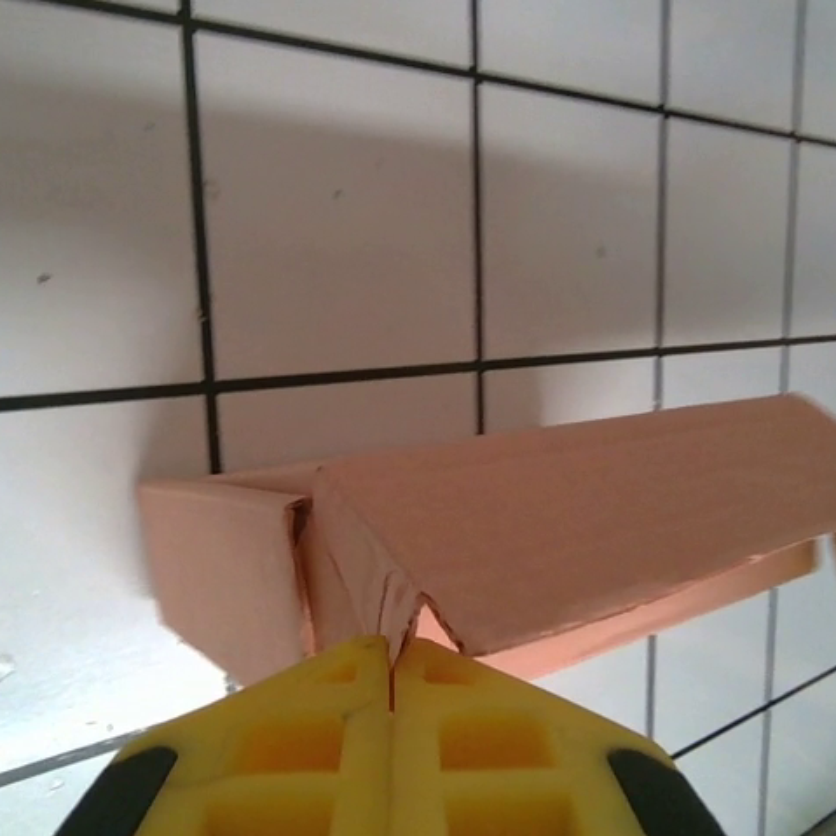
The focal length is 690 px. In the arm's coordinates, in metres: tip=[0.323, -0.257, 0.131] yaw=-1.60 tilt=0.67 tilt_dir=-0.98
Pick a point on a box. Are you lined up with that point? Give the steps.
Box: at (578, 580)
Going straight down, the gripper lands at: (223, 558)
Offset right in the picture ≈ 0.028 m
Offset up in the picture ≈ 0.011 m, after correcting for the viewing angle (in raw pixels, the point is below the landing spot)
Picture right, in the arm's axes = (cos(yaw), sin(yaw)) = (cos(-1.60), sin(-1.60)) = (-0.029, -1.000)
Picture up, in the arm's axes = (-sin(yaw), cos(yaw)) = (1.000, -0.029)
Move = offset right × picture right + offset up × picture up = 0.028 × (-0.029, -1.000) + 0.011 × (1.000, -0.029) = (0.010, -0.028) m
Target = tip + move = (0.323, -0.257) + (0.010, -0.028) = (0.333, -0.285) m
Distance to move = √(0.010² + (-0.028)²) = 0.030 m
Lined up (within 0.02 m)? 0.030 ≥ 0.02, so no
